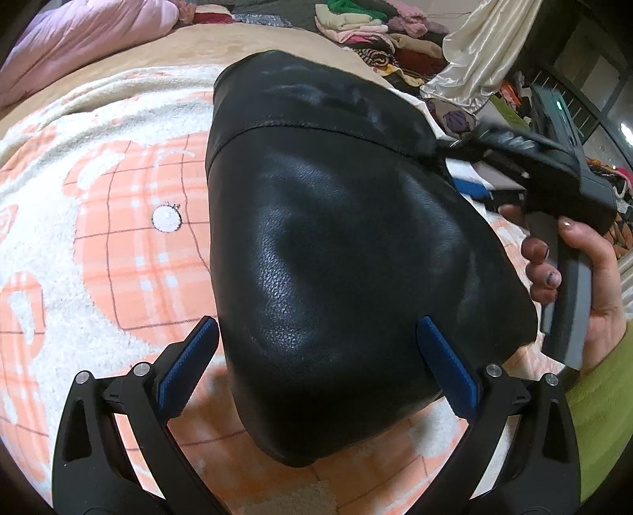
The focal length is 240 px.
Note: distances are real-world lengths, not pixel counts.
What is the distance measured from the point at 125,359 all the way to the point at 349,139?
193 mm

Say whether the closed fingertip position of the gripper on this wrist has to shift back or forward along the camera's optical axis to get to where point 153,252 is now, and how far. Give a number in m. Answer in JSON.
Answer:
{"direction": "forward", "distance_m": 0.021}

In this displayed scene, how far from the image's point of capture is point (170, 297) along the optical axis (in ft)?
0.46

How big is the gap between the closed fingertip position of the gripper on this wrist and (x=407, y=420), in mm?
104

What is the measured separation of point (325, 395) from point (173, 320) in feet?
0.37

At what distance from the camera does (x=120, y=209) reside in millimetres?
156

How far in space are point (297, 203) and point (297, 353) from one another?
0.06m

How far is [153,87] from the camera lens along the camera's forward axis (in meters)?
0.26

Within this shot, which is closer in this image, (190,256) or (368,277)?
(368,277)

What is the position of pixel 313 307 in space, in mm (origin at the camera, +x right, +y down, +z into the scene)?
(-1, 19, 84)

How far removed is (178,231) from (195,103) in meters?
0.22

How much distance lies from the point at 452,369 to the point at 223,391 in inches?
4.72

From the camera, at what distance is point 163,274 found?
14.6cm

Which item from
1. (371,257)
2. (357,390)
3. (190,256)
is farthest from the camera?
(190,256)

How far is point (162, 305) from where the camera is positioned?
0.444 feet

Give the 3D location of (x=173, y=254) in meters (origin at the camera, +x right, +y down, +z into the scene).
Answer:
(-0.105, 0.002, 0.157)

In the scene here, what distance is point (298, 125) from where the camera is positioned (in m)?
0.12

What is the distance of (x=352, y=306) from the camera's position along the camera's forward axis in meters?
0.09

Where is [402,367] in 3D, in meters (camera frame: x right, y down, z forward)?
(0.034, 0.045, 0.085)

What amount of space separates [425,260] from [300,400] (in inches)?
3.22

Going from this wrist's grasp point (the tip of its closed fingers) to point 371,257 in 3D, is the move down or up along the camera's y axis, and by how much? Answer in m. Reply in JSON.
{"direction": "up", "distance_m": 0.033}

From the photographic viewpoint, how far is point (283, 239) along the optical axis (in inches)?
3.56

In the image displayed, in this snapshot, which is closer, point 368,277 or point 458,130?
point 368,277

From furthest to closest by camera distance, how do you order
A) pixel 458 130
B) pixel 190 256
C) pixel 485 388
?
pixel 458 130 → pixel 190 256 → pixel 485 388

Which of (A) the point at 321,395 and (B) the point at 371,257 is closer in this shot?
(A) the point at 321,395

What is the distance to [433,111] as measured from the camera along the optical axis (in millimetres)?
1183

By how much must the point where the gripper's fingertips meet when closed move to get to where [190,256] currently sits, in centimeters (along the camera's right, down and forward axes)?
(-9.2, -3.2, 3.1)
